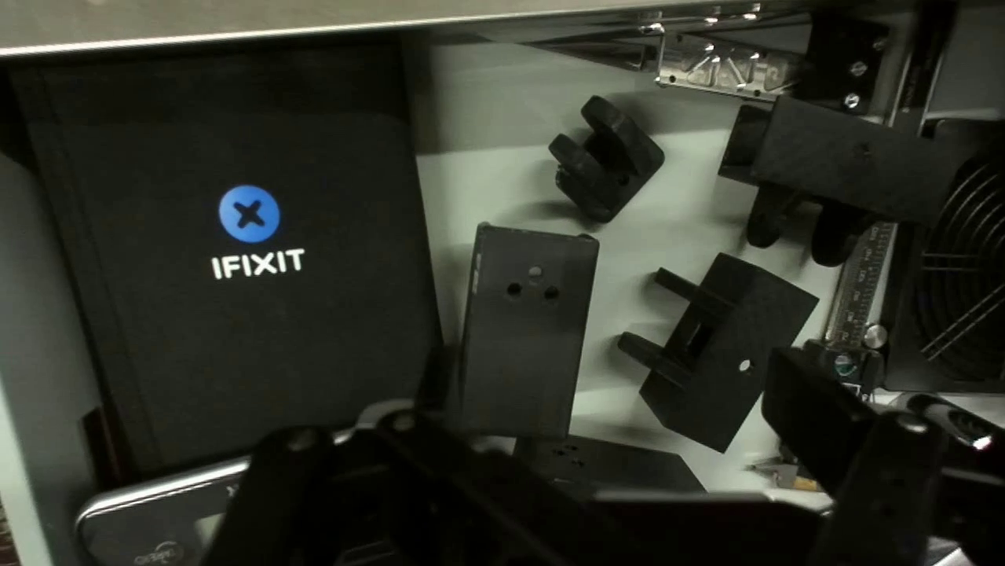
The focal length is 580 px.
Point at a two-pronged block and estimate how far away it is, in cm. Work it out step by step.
Position in the image: (730, 354)
Edge pixels: (658, 419), (751, 264)
Size in the image = sqrt((751 - 658)^2 + (419 - 264)^2) = 181 px
True size ≈ 7.7 cm
Distance = focal length * true size / size in the image = 580 * 7.7 / 181 = 24.7 cm
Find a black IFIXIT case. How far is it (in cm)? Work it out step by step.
Position in the image: (244, 338)
Edge pixels: (71, 274), (419, 187)
Size in the image = sqrt((419 - 71)^2 + (274 - 187)^2) = 359 px
True size ≈ 13.2 cm
Distance = focal length * true size / size in the image = 580 * 13.2 / 359 = 21.3 cm
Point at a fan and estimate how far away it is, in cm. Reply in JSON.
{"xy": [965, 259], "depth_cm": 26.6}
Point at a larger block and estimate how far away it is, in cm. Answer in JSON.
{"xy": [855, 161], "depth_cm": 22.1}
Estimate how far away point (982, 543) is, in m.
0.112
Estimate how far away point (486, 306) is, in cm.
21.4
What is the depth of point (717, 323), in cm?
23.6
